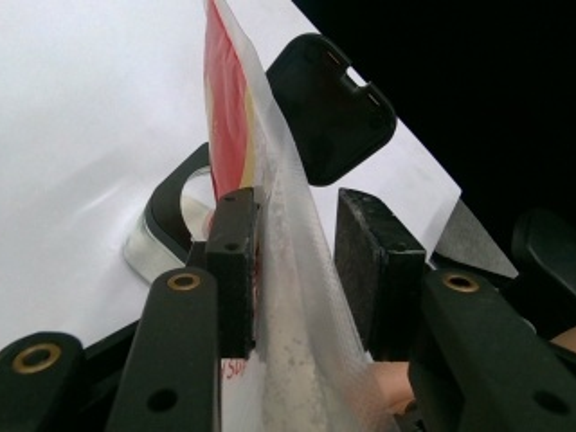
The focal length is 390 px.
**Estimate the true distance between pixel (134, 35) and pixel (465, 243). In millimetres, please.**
Roughly 1358 mm.

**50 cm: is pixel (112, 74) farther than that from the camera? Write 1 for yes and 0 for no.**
0

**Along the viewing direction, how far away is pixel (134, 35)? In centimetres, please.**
Roughly 32.3 cm.

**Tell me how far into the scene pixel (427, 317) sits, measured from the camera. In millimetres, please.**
Roughly 74 mm.

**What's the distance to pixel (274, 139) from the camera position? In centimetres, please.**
Roughly 11.8 cm.

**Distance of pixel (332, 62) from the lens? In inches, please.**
Roughly 7.7 in.

